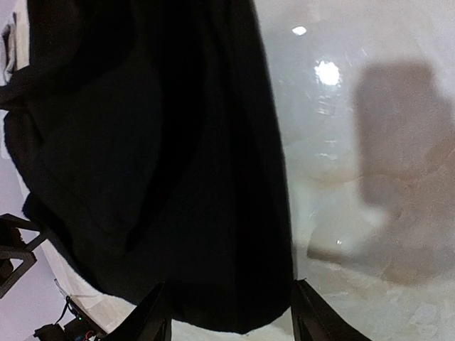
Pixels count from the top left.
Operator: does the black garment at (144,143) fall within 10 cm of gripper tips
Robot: yes
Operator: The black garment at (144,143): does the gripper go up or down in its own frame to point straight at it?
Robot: up
